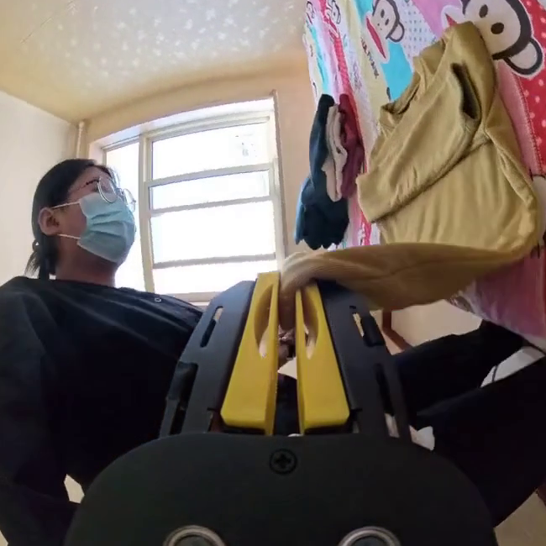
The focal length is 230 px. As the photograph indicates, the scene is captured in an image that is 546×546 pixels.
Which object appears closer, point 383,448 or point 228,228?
point 383,448

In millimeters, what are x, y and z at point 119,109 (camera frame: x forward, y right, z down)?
(2240, -1983, -2105)

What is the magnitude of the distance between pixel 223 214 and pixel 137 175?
53.10 inches

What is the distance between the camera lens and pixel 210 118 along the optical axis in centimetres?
242.9

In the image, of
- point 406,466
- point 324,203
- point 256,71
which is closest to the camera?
point 406,466

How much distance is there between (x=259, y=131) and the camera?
250.1 cm

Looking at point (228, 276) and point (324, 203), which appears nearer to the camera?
point (324, 203)

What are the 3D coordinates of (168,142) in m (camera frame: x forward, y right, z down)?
(2.585, -1.338, -1.663)

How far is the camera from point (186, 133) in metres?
2.532

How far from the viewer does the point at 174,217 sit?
2.669 m

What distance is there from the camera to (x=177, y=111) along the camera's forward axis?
7.300 feet

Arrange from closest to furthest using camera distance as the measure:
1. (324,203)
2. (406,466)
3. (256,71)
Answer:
(406,466)
(324,203)
(256,71)

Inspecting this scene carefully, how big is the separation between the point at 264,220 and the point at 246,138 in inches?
40.55

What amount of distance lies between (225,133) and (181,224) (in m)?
1.216

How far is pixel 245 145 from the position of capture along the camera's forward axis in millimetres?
2532

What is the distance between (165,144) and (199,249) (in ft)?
4.771

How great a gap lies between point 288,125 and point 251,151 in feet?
1.864

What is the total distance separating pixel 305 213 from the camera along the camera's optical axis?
49.94 inches

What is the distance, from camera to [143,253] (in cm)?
274.2

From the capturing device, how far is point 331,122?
0.941 meters

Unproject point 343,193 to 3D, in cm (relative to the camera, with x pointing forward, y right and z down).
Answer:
(109.0, 34.6, -39.3)

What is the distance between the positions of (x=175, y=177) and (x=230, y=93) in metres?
1.159

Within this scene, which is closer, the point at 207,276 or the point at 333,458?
the point at 333,458
